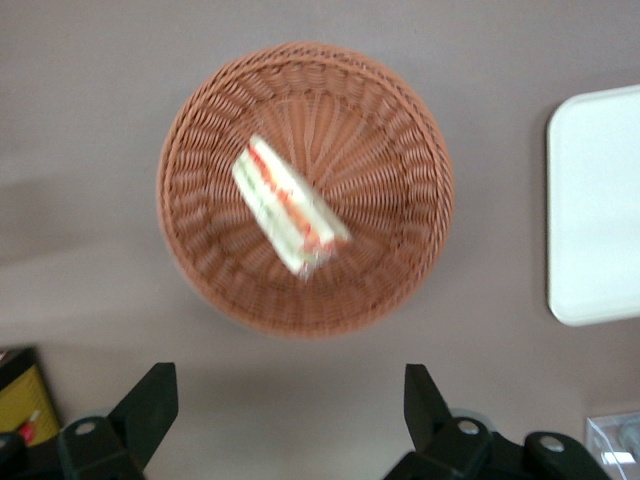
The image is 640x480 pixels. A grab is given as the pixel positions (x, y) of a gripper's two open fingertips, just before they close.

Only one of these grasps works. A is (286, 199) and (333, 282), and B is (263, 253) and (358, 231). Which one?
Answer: B

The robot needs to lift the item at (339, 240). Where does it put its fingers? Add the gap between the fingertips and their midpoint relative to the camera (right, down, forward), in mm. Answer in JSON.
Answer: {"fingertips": [[272, 249], [323, 198]], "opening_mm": 65, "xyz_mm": [-23, -19, 342]}

